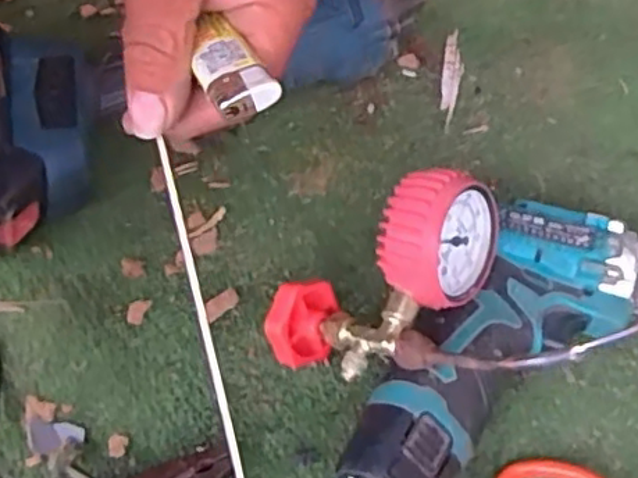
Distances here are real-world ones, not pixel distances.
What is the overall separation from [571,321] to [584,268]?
0.093ft

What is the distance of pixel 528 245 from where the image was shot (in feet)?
1.382

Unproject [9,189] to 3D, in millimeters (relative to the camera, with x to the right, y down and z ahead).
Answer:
(-154, -25, 395)

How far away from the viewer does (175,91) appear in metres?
0.295

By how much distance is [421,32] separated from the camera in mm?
579

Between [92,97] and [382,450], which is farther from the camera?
[92,97]

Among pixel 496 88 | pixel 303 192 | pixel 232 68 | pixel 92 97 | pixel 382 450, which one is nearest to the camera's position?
pixel 232 68

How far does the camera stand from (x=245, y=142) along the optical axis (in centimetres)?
51.7

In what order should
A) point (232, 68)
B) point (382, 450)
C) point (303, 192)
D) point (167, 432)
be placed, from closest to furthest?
1. point (232, 68)
2. point (382, 450)
3. point (167, 432)
4. point (303, 192)

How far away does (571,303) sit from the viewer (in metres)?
0.413

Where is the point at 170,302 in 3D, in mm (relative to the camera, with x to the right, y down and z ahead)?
(-81, 34, 437)

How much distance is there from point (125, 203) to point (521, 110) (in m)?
0.278

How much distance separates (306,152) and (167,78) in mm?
232

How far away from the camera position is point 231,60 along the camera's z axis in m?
0.285

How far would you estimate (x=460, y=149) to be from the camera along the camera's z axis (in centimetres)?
52.9

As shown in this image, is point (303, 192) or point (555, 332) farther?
point (303, 192)

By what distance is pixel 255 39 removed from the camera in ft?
0.986

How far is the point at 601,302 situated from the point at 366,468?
6.30 inches

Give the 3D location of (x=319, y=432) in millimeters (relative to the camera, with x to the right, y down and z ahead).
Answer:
(0, 96, 400)

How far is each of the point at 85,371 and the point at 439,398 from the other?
181 millimetres

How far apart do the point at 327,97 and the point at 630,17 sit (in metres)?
0.245

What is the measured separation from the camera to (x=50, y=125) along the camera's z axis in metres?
0.410

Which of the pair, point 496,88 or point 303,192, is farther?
point 496,88
